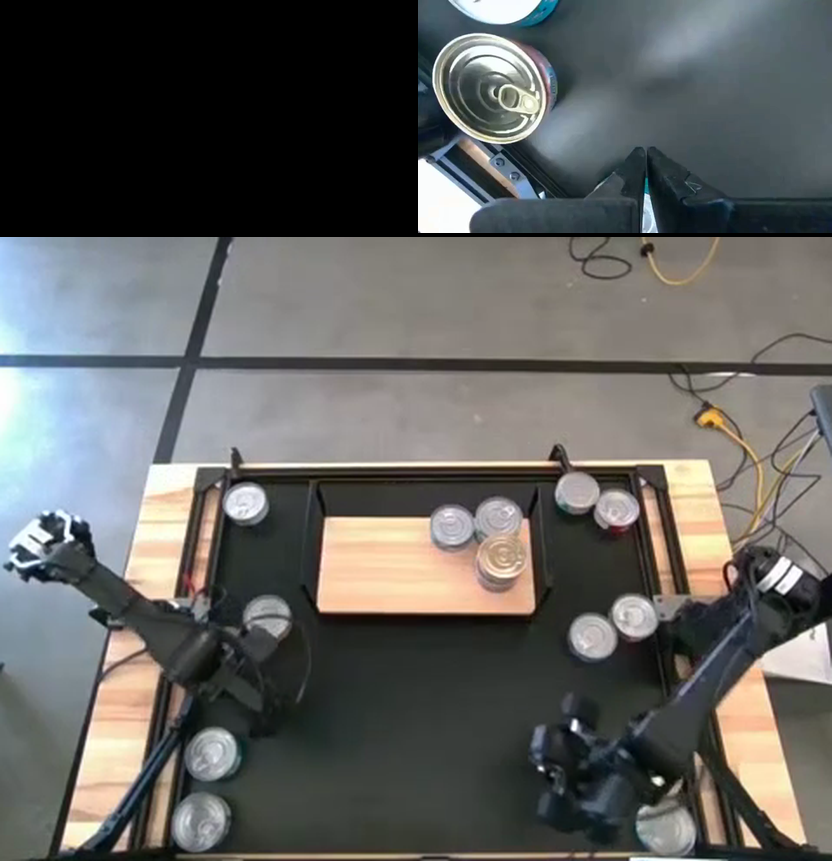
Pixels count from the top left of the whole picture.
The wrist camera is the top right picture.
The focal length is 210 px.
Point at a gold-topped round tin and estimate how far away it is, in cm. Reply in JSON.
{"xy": [491, 89], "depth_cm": 16.7}
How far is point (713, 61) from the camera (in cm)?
19.7
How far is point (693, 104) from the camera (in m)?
0.21
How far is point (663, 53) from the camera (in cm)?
19.5
